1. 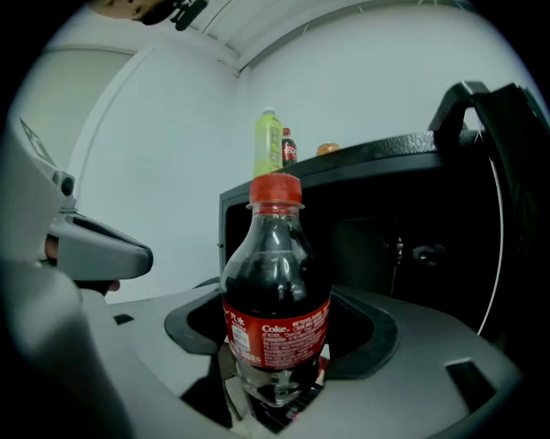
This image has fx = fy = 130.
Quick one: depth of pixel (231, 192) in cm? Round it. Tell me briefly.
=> Pixel (231, 192) sits about 24 centimeters away.
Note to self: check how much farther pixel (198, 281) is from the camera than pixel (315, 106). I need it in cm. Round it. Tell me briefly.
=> About 19 centimeters further away.
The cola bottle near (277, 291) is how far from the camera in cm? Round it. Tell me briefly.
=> 6 centimeters or so.
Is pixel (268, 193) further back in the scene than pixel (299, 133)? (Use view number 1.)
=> No
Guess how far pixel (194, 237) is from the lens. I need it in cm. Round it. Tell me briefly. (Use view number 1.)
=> Somewhere near 72 centimeters.
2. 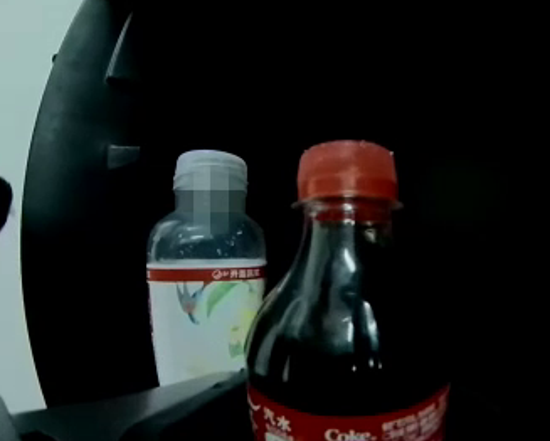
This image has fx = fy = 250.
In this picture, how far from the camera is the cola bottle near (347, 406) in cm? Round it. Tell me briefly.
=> Close to 5 centimeters.
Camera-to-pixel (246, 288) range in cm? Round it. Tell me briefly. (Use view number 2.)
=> 12 centimeters or so.
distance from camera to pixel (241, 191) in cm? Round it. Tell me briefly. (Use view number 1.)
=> Pixel (241, 191) sits about 21 centimeters away.
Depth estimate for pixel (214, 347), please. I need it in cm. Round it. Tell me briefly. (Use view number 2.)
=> I'd estimate 11 centimeters.
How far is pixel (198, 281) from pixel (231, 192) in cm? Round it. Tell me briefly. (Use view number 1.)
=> Roughly 78 centimeters in a straight line.
